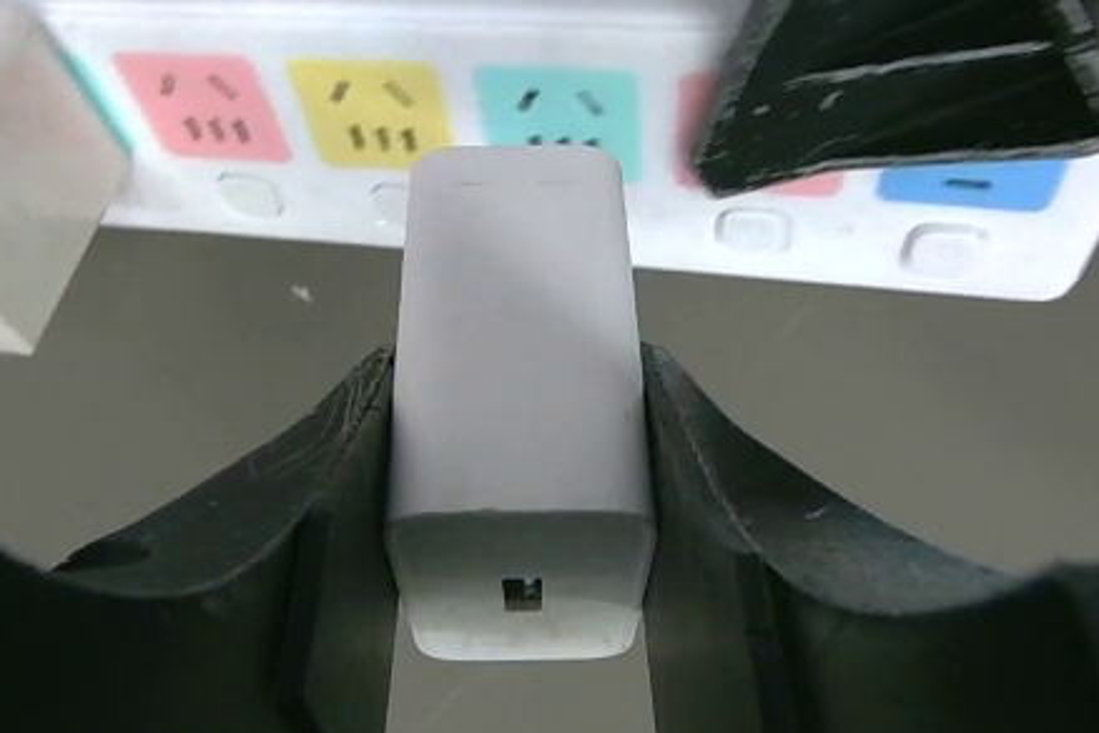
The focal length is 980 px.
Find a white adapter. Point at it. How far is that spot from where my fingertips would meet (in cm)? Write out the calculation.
Where the fingertips would meet: pixel (521, 369), depth ≈ 14.9 cm
White adapter: pixel (520, 535), depth ≈ 10.5 cm
Ahead = object depth - fingertip depth = 10.5 - 14.9 = -4.4 cm
Right of the fingertips ≈ 0.0 cm
Down from the fingertips ≈ 1.2 cm
Total distance = √(ahead² + right² + down²) = √((-4.4)² + 0.0² + 1.2²) = 4.6 cm
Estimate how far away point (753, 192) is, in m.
0.209
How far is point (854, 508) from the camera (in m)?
0.087
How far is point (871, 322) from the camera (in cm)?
28.2
